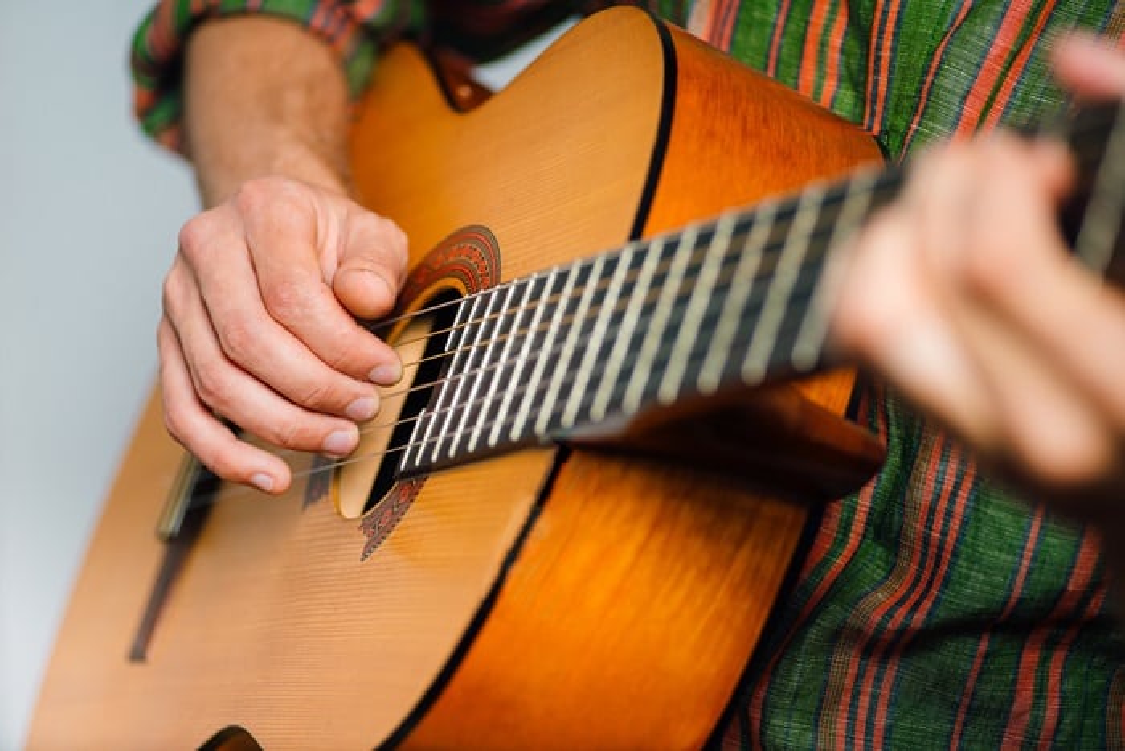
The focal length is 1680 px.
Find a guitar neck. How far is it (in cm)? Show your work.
Location: (642, 325)
Edge pixels: (415, 426), (897, 185)
Apparent size = sqrt((897 - 415)^2 + (426 - 185)^2) = 539 px
Actual size ≈ 23.0 cm
Depth = focal length * actual size / apparent size = 1680 * 23.0 / 539 = 71.7 cm
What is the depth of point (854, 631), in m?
0.892
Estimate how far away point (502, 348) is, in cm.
82.4
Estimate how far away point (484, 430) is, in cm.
80.8
